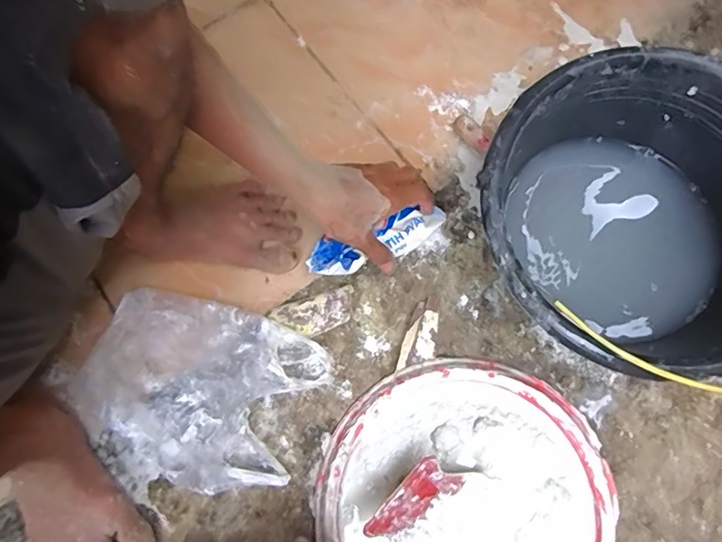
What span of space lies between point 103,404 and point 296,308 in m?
0.236

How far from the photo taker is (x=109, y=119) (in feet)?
0.824

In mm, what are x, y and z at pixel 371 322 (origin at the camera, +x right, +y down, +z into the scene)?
(12, 61, 605)

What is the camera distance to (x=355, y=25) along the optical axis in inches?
28.20

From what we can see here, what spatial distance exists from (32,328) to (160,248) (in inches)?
6.74

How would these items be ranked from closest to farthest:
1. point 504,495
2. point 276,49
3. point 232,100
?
point 232,100 < point 504,495 < point 276,49

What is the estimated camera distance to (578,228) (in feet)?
1.809

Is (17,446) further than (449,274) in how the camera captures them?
No

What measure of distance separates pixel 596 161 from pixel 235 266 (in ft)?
1.436

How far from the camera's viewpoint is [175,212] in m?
0.577

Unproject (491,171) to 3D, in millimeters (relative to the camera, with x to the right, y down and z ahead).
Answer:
(116, -88, 451)

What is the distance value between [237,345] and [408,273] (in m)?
0.216

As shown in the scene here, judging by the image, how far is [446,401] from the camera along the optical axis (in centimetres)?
56.6

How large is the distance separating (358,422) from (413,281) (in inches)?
6.93

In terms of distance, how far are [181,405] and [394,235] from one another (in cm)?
31.3

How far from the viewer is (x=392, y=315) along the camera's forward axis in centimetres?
60.7

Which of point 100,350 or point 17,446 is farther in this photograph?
point 100,350

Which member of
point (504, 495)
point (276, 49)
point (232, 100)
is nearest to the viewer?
point (232, 100)

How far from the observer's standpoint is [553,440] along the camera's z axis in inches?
21.60

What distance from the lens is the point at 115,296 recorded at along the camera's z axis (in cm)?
62.8

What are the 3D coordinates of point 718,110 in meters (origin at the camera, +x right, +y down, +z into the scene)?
(0.343, -0.154, 0.486)

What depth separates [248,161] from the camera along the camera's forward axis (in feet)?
1.611
